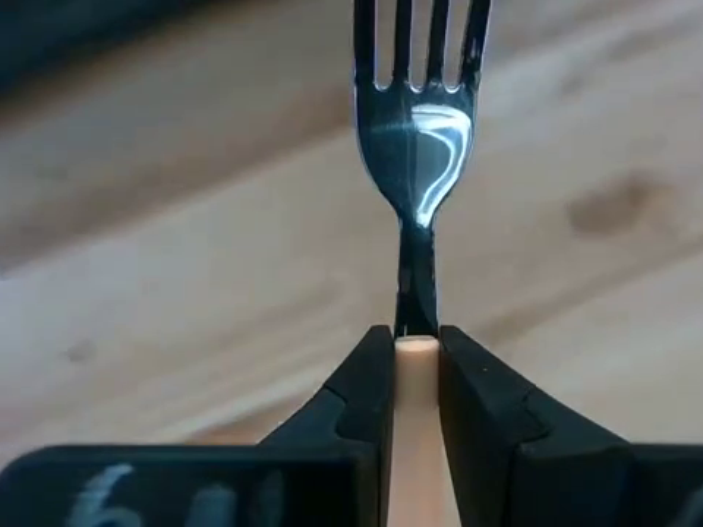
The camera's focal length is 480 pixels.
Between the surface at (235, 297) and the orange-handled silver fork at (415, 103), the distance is 11.6 centimeters.
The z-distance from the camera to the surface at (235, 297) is 18.6 centimeters.
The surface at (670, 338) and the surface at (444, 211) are 11.3 centimeters apart.
